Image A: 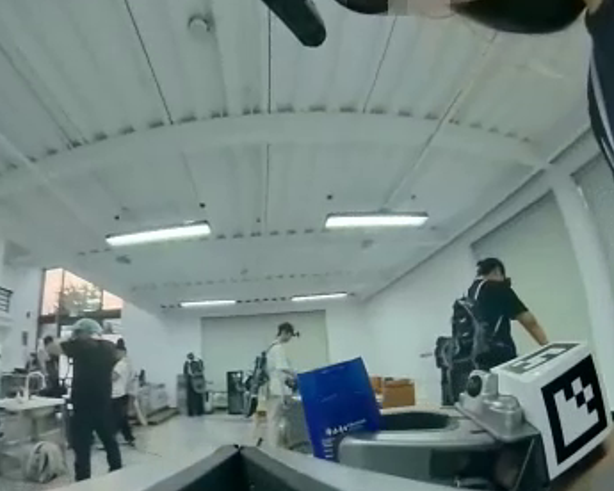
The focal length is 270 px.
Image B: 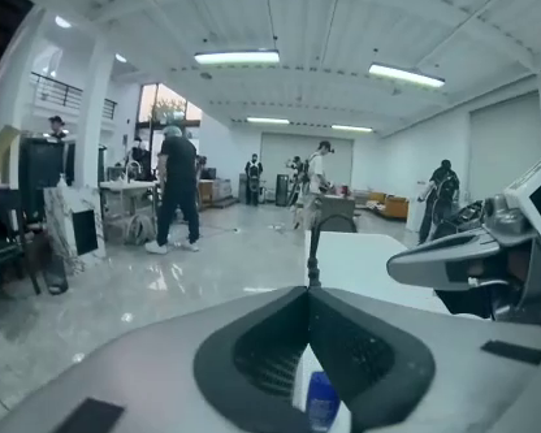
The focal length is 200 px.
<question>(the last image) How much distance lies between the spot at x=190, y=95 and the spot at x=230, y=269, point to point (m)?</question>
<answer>4.01 m</answer>
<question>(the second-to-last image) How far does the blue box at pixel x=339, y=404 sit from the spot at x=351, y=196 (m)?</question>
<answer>3.25 m</answer>
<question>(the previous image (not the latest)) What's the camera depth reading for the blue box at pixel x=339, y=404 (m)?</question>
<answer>0.18 m</answer>
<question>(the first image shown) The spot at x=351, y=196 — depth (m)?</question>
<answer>3.32 m</answer>
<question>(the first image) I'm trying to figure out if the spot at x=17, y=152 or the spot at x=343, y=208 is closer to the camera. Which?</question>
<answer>The spot at x=17, y=152</answer>
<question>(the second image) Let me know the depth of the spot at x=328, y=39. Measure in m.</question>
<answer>1.96 m</answer>
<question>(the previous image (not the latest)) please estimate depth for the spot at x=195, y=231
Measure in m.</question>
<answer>2.73 m</answer>
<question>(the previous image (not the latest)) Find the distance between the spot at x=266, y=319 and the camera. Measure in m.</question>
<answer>5.21 m</answer>
